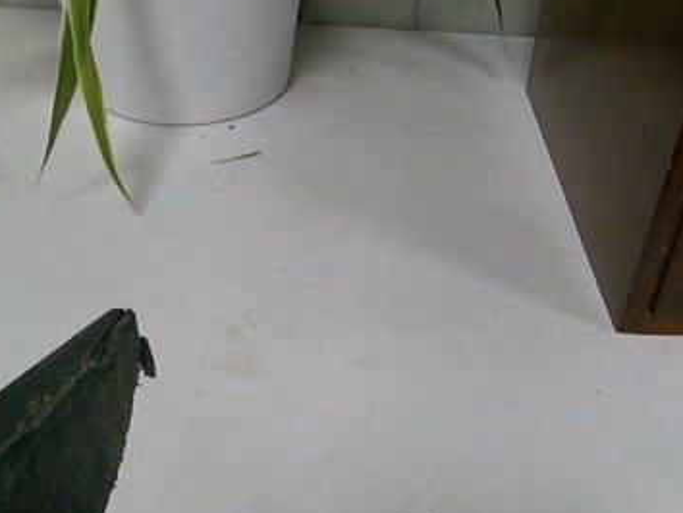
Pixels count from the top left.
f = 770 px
Operator: depth of point (319, 10)
Measure in inches.
Robot: 24.9 in.
Operator: depth of point (89, 384)
Measure in inches.
Robot: 3.4 in.
Operator: depth of point (290, 419)
Measure in inches.
Robot: 12.3 in.
Operator: depth of point (514, 353)
Measure in inches.
Robot: 13.6 in.
Operator: depth of point (421, 170)
Measure in inches.
Robot: 18.4 in.
